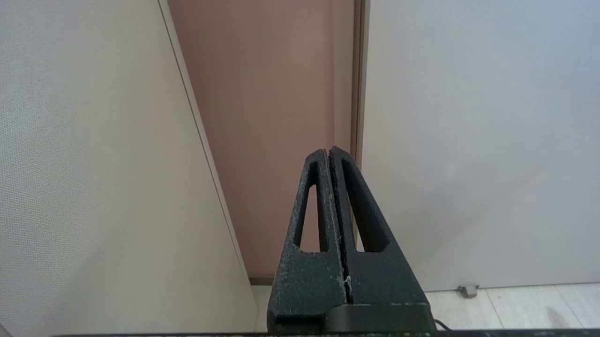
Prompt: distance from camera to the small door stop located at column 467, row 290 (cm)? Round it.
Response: 81

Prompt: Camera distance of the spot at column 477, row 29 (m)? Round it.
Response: 0.46

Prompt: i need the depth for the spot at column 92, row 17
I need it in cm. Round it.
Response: 28

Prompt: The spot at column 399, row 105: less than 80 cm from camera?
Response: yes

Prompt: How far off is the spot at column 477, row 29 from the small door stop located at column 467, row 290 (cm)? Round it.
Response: 67

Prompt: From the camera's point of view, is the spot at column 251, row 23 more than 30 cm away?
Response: yes

